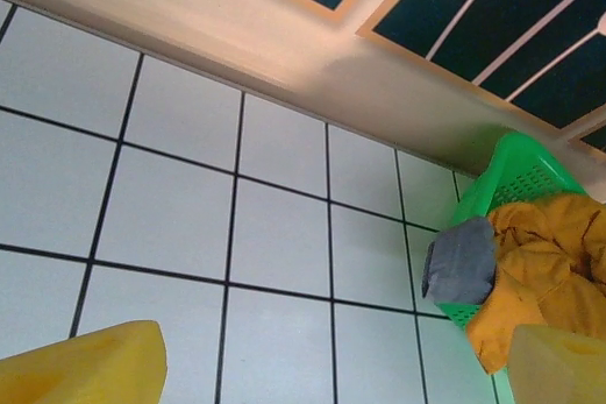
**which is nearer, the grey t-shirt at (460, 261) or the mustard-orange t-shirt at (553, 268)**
The grey t-shirt, by the look of it.

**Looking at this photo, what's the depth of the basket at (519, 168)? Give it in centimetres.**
Around 56.8 cm.

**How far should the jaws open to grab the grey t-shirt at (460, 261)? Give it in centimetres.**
roughly 5.7 cm

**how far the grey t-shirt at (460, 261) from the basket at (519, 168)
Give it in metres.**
It comes to 0.235 m.

